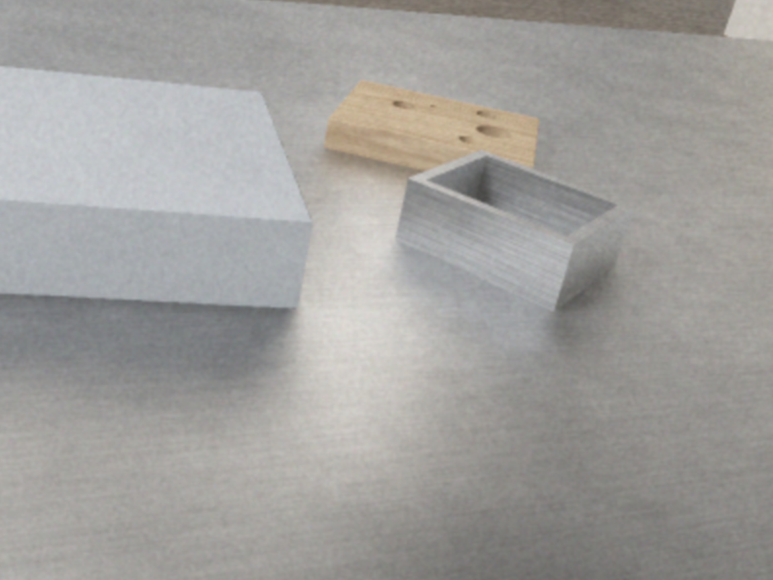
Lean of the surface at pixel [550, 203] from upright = 0°
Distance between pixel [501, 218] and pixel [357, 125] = 0.140 metres
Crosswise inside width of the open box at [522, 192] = 0.055 metres
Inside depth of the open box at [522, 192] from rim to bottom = 0.024 metres
